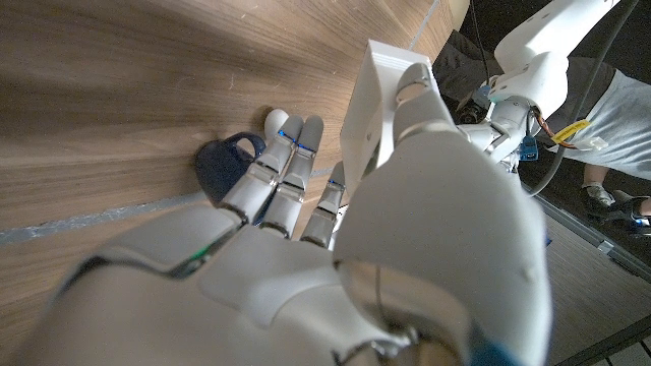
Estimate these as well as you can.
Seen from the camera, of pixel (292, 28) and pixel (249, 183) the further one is pixel (292, 28).
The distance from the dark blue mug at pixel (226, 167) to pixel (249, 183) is 8.1 inches.
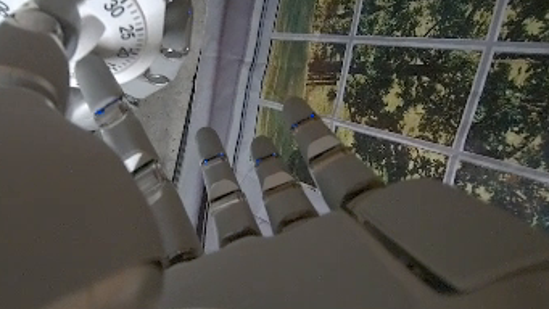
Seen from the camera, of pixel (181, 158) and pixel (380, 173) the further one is pixel (181, 158).
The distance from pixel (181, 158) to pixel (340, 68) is 21.8 inches.
